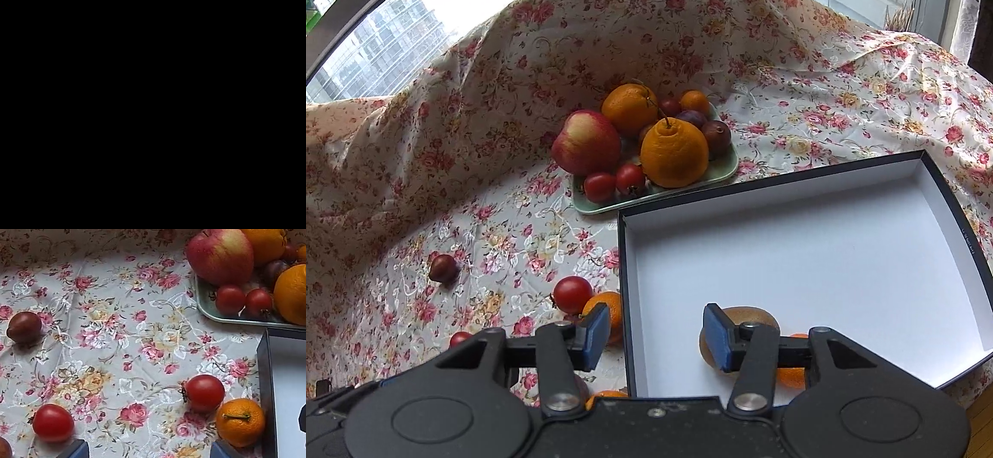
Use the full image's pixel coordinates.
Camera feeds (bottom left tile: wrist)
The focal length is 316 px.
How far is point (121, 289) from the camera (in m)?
0.371
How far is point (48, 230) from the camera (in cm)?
37.8
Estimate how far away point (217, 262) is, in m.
0.319
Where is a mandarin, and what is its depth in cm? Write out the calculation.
Pixel: (240, 422)
Opposite edges: (219, 407), (261, 435)
Size in pixels = √((261 - 219)² + (435 - 407)²) = 50 px
Real size ≈ 4.3 cm
Depth = focal length · real size / size in pixels = 316 · 4.3 / 50 = 27.2 cm
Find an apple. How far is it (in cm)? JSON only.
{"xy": [219, 253], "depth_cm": 31.4}
